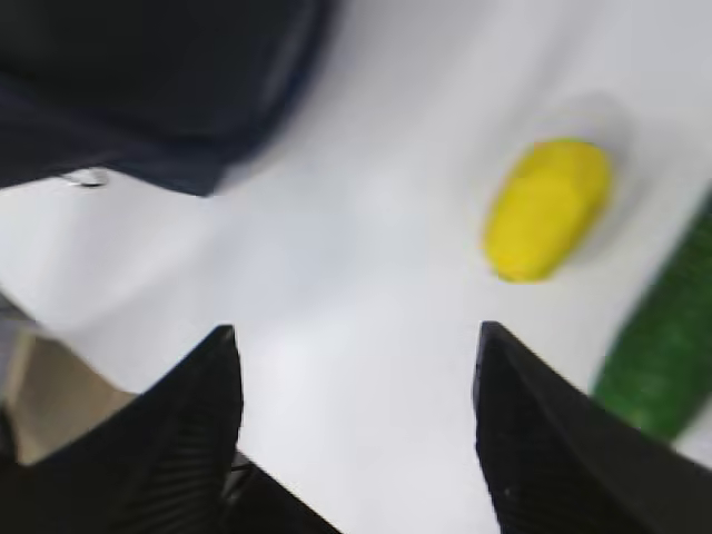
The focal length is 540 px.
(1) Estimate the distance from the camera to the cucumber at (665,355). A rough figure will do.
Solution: 8 inches
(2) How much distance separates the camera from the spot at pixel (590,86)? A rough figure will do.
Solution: 10 inches
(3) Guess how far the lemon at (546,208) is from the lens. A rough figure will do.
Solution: 9 inches
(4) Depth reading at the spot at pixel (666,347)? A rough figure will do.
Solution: 8 inches
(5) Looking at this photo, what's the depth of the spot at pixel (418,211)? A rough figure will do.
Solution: 13 inches
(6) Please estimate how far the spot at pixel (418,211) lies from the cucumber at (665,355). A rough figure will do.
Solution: 6 inches
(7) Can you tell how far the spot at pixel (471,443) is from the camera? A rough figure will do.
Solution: 12 inches
